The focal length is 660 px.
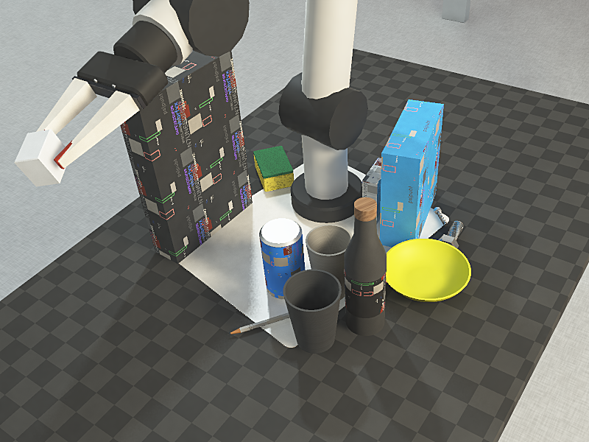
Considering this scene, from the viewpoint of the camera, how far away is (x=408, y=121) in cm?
108.3

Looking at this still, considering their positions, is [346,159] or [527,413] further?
[527,413]

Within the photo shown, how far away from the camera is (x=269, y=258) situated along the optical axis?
3.295ft

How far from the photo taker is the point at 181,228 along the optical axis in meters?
1.114

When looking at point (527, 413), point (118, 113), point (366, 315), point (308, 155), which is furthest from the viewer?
point (527, 413)

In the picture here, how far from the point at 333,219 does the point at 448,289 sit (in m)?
0.252

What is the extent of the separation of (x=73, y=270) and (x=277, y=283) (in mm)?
377

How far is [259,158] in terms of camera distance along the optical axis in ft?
4.278

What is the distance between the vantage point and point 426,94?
1526 millimetres

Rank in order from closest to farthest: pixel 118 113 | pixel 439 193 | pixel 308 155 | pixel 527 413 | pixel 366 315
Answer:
pixel 118 113 → pixel 366 315 → pixel 308 155 → pixel 439 193 → pixel 527 413

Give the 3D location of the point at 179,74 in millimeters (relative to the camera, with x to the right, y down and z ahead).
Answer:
(-175, -222, 1000)

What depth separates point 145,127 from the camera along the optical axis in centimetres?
96.5

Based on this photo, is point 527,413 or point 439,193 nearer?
point 439,193

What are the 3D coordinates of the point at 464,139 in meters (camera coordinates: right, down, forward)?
(0.356, -0.170, 1.375)

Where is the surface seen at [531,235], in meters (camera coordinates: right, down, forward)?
(0.411, 0.025, 1.138)

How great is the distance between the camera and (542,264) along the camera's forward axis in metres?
1.082

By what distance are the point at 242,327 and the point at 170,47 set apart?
0.434 m

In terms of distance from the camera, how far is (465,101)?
1.492 metres

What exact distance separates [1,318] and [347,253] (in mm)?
583

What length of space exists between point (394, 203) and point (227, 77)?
0.341 metres

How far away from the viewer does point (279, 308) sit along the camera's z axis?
104.6 cm

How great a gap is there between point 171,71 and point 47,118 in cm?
27.6
